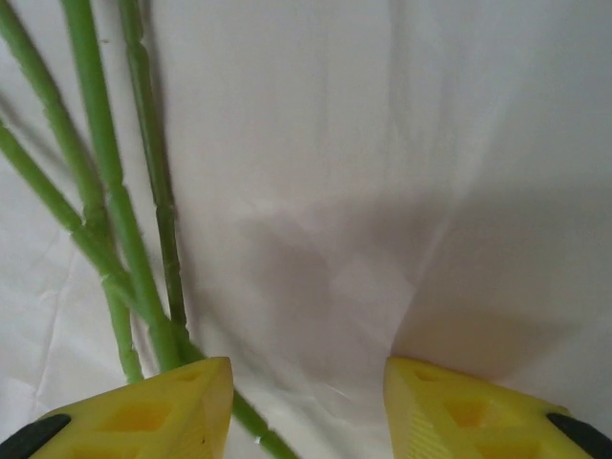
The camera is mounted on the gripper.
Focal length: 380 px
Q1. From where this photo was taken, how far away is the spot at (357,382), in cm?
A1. It's about 10.1 centimeters away.

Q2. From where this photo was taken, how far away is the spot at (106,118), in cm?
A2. It's about 9.2 centimeters away.

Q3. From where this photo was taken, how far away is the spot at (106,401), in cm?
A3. It's about 6.9 centimeters away.

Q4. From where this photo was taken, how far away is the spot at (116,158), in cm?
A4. It's about 9.7 centimeters away.

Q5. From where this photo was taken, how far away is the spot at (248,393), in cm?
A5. It's about 12.0 centimeters away.

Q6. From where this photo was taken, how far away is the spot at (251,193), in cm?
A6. It's about 8.9 centimeters away.

